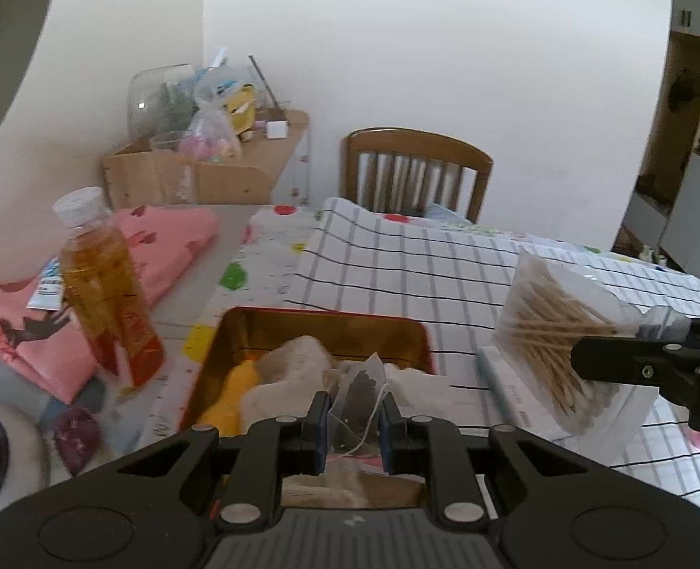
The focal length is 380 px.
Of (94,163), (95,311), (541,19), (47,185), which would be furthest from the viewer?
(541,19)

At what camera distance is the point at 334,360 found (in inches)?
14.49

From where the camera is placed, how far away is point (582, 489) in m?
0.057

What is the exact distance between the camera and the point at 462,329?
16.80 inches

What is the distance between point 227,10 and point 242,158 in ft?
2.061

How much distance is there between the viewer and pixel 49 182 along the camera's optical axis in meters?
0.476

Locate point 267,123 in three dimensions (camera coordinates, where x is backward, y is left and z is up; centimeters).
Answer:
(-93.1, 21.6, 42.8)

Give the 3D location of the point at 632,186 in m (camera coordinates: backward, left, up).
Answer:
(-1.208, -1.147, 0.425)

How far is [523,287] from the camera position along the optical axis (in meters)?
0.178

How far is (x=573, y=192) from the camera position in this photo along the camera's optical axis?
1253 mm

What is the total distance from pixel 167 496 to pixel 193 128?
727 millimetres

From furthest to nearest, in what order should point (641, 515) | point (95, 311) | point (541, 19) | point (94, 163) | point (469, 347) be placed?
point (541, 19) → point (94, 163) → point (469, 347) → point (95, 311) → point (641, 515)

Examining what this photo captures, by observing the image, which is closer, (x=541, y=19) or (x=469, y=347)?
(x=469, y=347)

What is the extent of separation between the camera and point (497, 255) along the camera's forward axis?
0.568 m

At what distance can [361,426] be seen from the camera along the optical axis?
0.126 m

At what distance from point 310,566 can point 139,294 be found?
316 mm

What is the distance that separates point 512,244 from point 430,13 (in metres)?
0.838

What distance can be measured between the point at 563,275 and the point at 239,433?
0.230 meters

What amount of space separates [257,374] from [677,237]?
2.985 meters

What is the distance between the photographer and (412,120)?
3.785ft

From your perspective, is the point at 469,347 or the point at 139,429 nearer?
the point at 139,429

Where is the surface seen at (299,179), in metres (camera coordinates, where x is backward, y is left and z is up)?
(-1.038, 0.141, 0.294)

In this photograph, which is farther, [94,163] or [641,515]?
[94,163]
